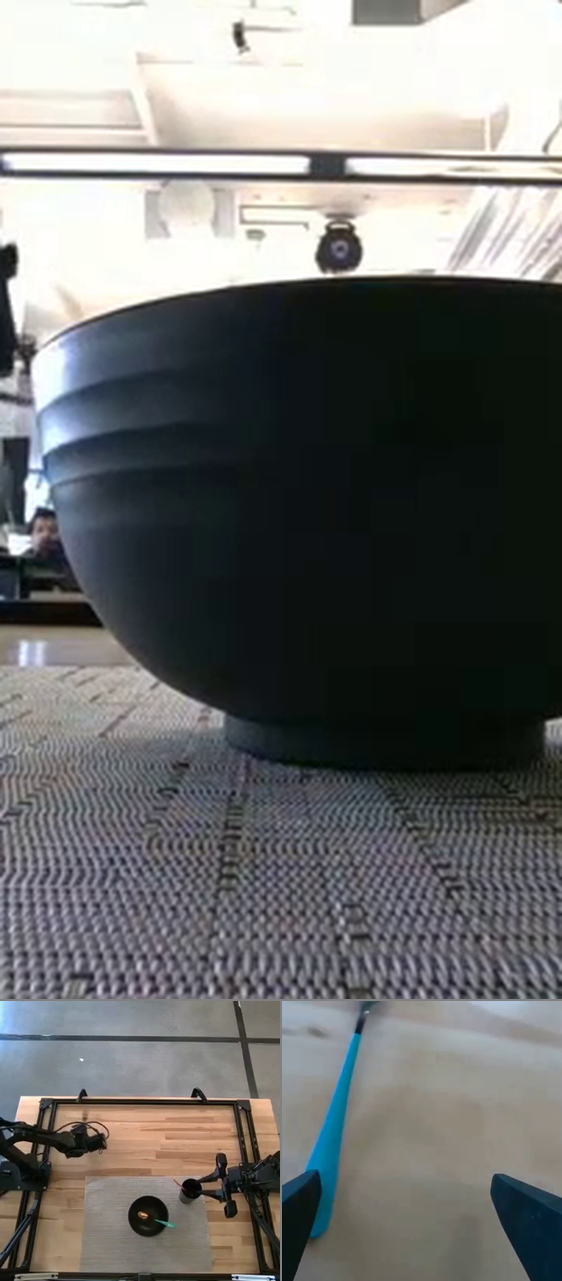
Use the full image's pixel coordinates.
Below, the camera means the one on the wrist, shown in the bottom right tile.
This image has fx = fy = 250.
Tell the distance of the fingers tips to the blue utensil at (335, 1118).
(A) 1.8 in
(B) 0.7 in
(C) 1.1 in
A

